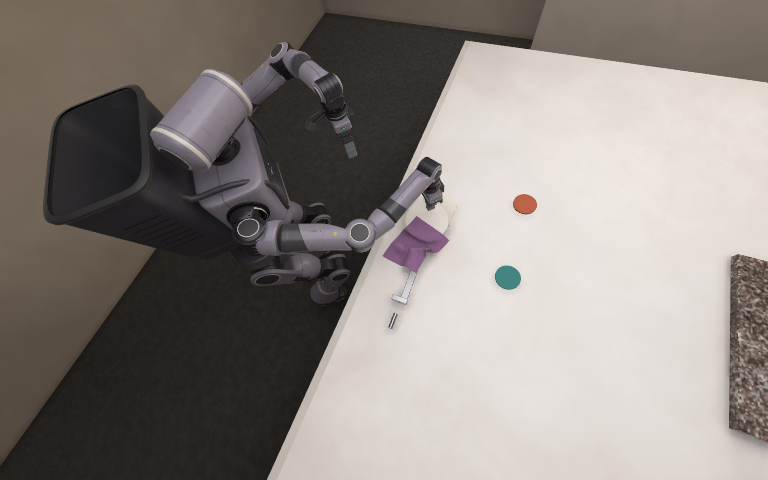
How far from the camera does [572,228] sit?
1.092 meters

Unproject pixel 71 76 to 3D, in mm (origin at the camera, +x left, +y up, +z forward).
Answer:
(1522, 796, 1491)

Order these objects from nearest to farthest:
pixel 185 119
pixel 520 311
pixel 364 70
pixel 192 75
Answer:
pixel 185 119
pixel 520 311
pixel 192 75
pixel 364 70

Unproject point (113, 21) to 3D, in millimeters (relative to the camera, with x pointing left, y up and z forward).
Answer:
(1390, 1123, 1573)

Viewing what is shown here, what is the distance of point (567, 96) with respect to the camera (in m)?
1.331

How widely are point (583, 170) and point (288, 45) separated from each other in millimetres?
1137

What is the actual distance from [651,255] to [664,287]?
0.109 meters

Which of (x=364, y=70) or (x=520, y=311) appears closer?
(x=520, y=311)

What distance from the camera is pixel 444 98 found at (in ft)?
4.641

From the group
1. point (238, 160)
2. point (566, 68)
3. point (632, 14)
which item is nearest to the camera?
point (238, 160)

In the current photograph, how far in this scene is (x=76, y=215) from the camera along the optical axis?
0.657m

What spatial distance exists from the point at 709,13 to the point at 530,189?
1.489 meters

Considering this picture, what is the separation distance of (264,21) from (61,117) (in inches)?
84.40

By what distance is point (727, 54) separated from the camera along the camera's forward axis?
166.0cm

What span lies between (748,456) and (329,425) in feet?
3.669

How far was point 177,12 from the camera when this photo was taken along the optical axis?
6.013 ft

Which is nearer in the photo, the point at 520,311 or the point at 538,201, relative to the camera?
the point at 520,311

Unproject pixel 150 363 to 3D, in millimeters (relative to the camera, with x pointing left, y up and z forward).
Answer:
(1406, -744, 1843)

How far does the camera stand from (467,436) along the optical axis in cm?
88.3

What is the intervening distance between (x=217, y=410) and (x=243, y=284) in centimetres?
71.4

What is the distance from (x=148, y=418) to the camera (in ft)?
5.635

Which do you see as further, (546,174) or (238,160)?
(546,174)

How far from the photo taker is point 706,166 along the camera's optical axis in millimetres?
1123
